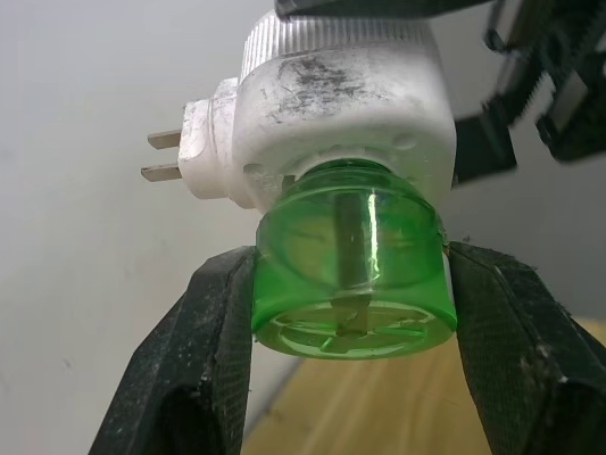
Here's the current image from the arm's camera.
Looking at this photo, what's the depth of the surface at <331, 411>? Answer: 37.6 centimetres.
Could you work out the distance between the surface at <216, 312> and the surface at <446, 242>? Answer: 4.8 centimetres.
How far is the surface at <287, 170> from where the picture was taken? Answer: 9.9 centimetres.
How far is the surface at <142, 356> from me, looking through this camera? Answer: 6.6 centimetres.
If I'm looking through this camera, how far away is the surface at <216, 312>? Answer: 7.1 centimetres.
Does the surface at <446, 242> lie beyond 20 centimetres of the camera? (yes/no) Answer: No.
